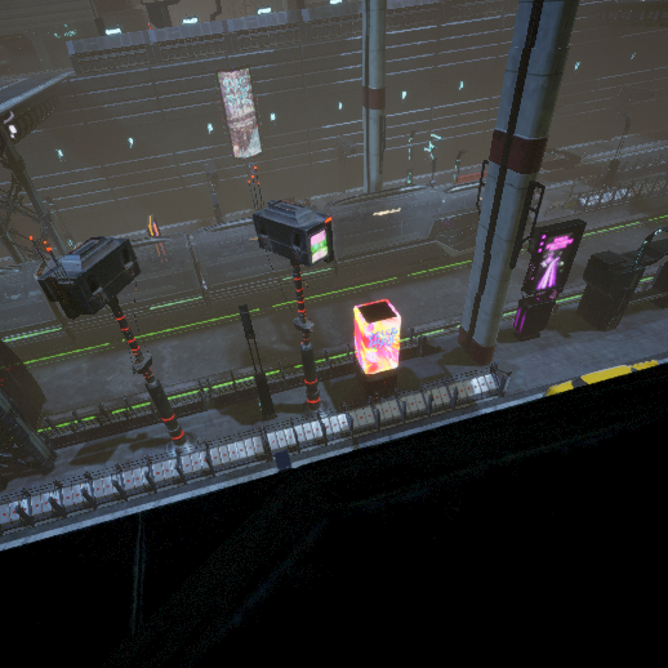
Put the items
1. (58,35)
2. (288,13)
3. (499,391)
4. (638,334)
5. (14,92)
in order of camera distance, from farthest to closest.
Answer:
(58,35)
(288,13)
(14,92)
(638,334)
(499,391)

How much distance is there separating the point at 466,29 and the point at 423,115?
22.5 ft

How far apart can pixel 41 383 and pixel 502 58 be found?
46.0 m

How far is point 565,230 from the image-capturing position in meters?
18.9

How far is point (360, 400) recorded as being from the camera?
19589 mm

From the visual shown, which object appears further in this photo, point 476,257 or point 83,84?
point 83,84

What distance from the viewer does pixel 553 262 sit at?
65.5 ft

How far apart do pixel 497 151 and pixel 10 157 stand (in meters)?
24.0

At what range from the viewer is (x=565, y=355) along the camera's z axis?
21288mm

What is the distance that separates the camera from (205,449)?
1680 centimetres

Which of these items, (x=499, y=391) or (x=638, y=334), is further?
(x=638, y=334)

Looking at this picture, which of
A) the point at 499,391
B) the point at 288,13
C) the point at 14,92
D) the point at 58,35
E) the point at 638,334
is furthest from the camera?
the point at 58,35

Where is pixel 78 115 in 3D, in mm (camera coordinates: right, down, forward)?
(-20060, -16958, 32353)

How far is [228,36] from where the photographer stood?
109 ft

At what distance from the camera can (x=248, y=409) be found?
1950 cm

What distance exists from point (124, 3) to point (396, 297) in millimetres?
39873

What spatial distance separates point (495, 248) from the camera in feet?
58.4

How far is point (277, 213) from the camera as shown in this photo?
13.5m

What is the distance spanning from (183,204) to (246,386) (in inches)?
1000

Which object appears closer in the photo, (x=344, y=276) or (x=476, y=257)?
(x=476, y=257)

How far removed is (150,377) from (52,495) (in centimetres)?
643

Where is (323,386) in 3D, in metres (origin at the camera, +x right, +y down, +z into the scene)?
(-0.59, 2.67, 20.49)

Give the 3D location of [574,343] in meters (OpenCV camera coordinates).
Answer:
(12.23, 0.59, 21.96)
